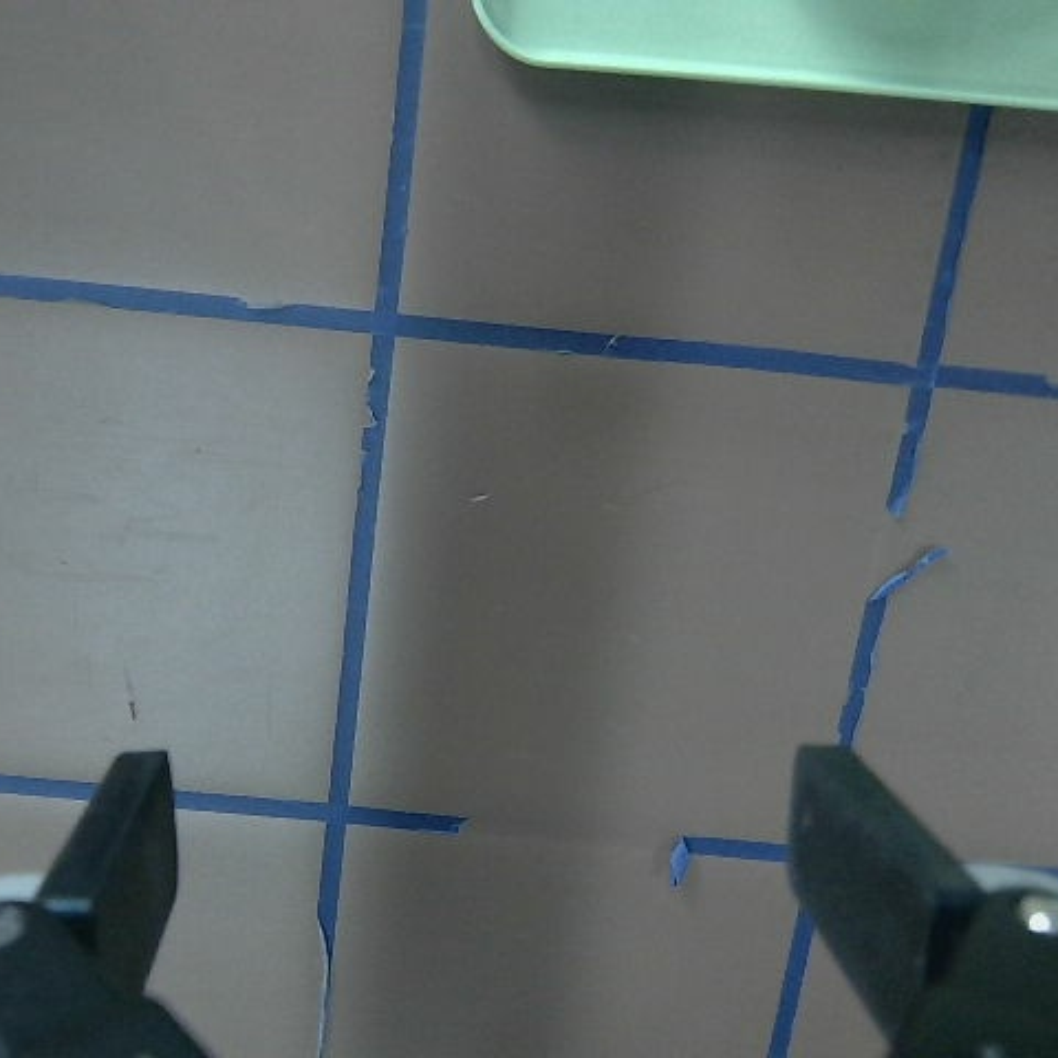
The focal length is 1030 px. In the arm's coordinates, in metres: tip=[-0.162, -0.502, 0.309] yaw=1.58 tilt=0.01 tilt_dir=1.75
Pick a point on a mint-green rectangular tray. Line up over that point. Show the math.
Mint-green rectangular tray: pixel (1008, 54)
Where the gripper would land: (437, 470)
Gap right in the picture ≈ 0.237 m
Gap up in the picture ≈ 0.171 m
Picture right, in the arm's axes = (cos(yaw), sin(yaw)) = (cos(1.58), sin(1.58)) = (-0.009, 1.000)
Picture up, in the arm's axes = (-sin(yaw), cos(yaw)) = (-1.000, -0.009)
Move = gap right × picture right + gap up × picture up = 0.237 × (-0.009, 1.000) + 0.171 × (-1.000, -0.009) = (-0.173, 0.235) m
New position = tip + move = (-0.162, -0.502) + (-0.173, 0.235) = (-0.335, -0.267) m
Length of the move = √((-0.173)² + 0.235²) = 0.292 m
Lined up before moving (within 0.02 m)? 0.292 ≥ 0.02, so no
